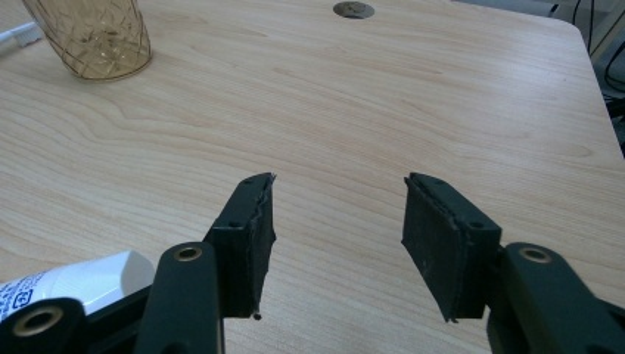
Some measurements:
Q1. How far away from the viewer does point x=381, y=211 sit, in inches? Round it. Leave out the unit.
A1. 8

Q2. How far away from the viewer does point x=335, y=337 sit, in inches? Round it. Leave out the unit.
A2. 6

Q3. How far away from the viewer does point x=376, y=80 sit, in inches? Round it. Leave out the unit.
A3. 11

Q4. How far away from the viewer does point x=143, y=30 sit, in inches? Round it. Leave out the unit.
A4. 11

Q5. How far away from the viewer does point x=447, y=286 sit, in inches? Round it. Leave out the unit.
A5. 3

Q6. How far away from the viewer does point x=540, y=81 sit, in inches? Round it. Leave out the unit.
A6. 11

